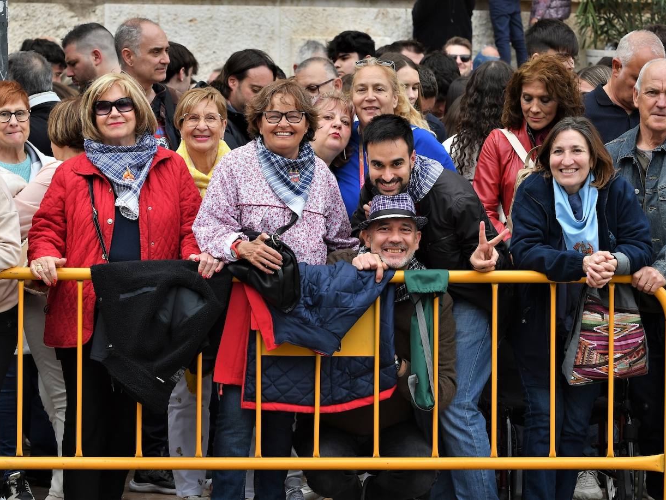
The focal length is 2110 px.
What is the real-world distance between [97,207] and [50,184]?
0.39 metres

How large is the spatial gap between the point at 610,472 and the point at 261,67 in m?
4.14

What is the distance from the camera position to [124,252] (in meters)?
9.39

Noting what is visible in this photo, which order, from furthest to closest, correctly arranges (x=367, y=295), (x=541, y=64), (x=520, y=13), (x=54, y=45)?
1. (x=520, y=13)
2. (x=54, y=45)
3. (x=541, y=64)
4. (x=367, y=295)

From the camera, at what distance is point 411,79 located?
12.8 meters

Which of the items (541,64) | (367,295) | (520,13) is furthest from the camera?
(520,13)

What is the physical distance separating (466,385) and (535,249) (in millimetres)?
733

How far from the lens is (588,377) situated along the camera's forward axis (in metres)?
9.37

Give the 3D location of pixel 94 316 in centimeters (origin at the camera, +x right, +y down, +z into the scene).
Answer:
(-105, 29, 927)

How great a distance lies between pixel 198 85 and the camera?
48.3 feet

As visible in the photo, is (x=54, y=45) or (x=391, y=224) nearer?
(x=391, y=224)

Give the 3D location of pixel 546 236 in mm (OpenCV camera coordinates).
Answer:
(962, -60, 9502)

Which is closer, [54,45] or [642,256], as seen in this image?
[642,256]

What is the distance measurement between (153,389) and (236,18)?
12234mm

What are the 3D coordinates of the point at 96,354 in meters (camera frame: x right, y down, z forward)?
(-1.02, 0.45, 9.14)

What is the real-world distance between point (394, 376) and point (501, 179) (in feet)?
6.26

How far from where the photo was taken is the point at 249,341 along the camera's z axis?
916 cm

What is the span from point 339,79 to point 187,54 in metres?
3.52

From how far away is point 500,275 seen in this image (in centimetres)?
912

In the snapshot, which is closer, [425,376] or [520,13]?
[425,376]

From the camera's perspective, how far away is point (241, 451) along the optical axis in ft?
30.7

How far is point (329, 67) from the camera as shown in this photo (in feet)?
43.1

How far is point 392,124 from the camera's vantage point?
9.50m
